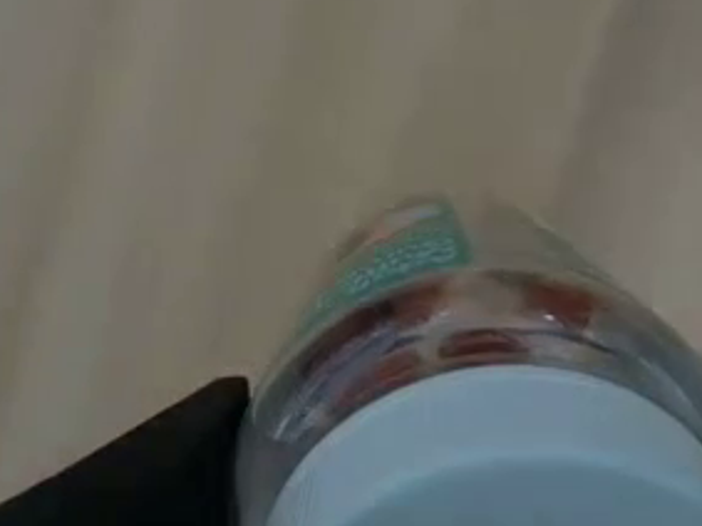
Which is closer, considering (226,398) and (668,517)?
(668,517)

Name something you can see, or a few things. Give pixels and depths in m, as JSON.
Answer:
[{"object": "white-capped bottle", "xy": [514, 480], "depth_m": 0.059}]

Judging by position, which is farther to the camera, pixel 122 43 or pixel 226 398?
pixel 122 43

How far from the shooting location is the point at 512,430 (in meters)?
0.061

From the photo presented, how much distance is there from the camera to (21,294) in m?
0.235

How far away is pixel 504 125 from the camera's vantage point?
0.216 meters

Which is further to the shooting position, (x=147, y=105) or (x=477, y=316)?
(x=147, y=105)

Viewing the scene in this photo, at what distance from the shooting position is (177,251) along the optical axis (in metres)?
0.229

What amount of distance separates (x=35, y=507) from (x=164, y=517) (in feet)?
0.039

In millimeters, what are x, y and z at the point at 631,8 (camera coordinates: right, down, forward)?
(75, -68, 210)

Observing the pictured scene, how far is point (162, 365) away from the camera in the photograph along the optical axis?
0.232m

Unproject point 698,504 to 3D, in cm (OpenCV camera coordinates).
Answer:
(2.6, 1.8, 5.8)

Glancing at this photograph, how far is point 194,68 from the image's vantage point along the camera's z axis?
0.737ft

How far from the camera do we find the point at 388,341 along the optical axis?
0.281 feet

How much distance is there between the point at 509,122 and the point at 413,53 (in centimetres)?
3.2

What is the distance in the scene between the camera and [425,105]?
0.218 meters

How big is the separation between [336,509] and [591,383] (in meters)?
0.025
